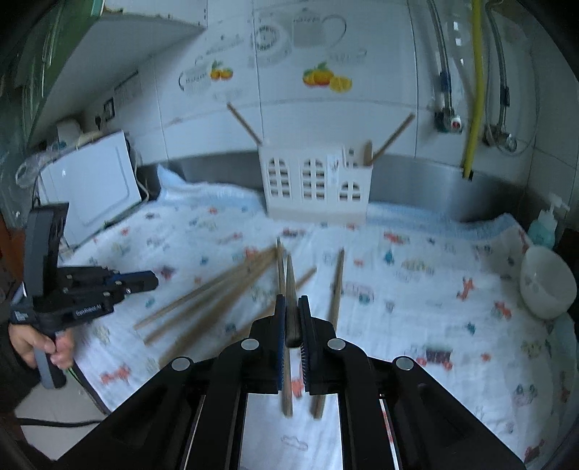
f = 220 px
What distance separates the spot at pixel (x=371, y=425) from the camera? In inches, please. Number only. 1.6
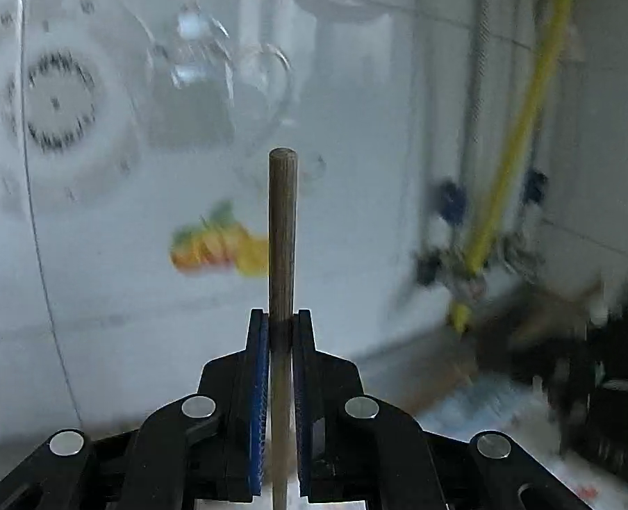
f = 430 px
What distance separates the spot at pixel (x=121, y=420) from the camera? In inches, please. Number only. 13.1
